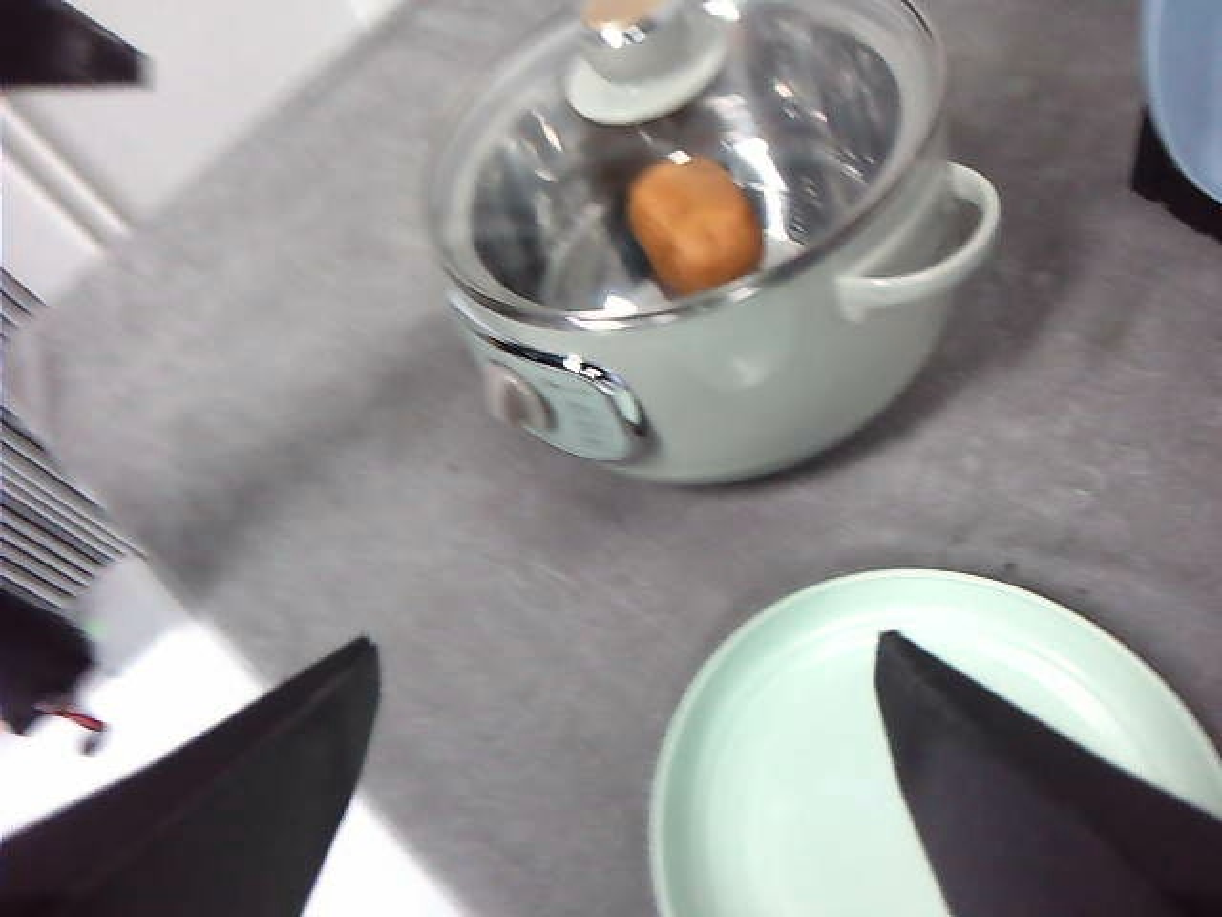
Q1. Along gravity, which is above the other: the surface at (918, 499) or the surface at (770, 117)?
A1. surface at (770, 117)

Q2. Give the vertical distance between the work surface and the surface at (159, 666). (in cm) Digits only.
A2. 0

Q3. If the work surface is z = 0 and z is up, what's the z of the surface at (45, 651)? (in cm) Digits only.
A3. 3

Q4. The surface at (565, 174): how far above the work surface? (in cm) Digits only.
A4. 9

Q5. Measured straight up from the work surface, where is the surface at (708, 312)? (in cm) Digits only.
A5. 13

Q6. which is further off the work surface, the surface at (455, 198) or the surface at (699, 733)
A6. surface at (455, 198)

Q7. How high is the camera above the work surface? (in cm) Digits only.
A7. 37

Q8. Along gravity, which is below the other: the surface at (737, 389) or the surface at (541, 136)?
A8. surface at (737, 389)

